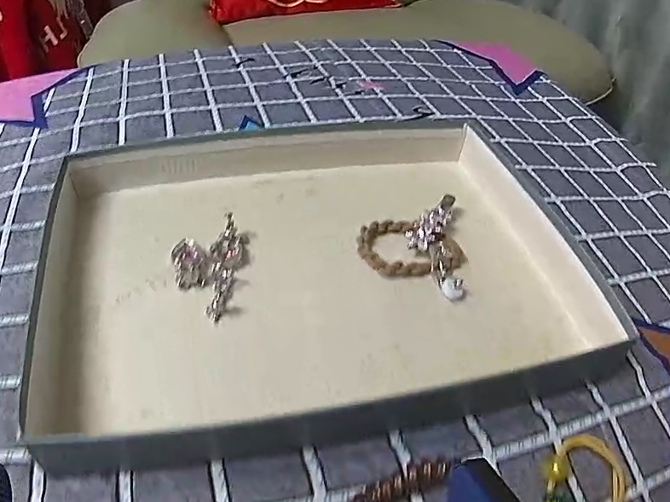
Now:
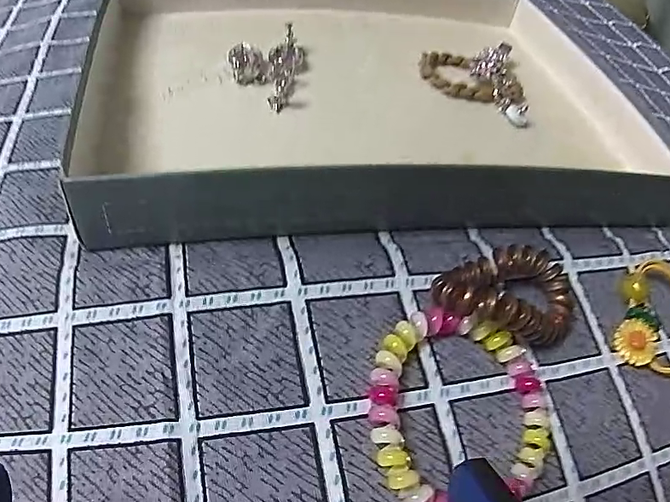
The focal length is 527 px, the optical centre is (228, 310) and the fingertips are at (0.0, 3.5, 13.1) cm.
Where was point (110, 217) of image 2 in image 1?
[66, 461]
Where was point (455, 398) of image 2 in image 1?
out of view
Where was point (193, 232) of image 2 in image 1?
[139, 461]
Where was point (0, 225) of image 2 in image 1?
out of view
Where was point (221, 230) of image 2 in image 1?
[163, 458]
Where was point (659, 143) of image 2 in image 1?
[599, 296]
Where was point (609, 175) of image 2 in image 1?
[532, 367]
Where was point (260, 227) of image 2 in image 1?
[197, 454]
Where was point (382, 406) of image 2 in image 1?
out of view
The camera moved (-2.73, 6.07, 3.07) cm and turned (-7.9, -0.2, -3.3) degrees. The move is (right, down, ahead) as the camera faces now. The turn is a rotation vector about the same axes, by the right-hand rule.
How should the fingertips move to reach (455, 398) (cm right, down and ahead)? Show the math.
Same point in image 1: out of view, so can't triangulate
Estimated depth ≈ 15.5 cm
Right of the camera ≈ 7.2 cm
Down from the camera ≈ 2.8 cm
From the fingertips = (right, down, depth) − fingertips = (7.2, 2.8, 15.5) − (0.0, 3.5, 13.1) = (7.2, -0.7, 2.4) cm
Would closing now pinch that exact spot? no
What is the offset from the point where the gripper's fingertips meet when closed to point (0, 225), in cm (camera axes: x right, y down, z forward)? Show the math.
Same point in image 1: out of view, so can't triangulate
Estimated depth ≈ 19.8 cm
Right of the camera ≈ -9.3 cm
Down from the camera ≈ -3.5 cm
From the fingertips = (right, down, depth) − fingertips = (-9.3, -3.5, 19.8) − (0.0, 3.5, 13.1) = (-9.3, -7.0, 6.7) cm
Would closing now pinch that exact spot? no
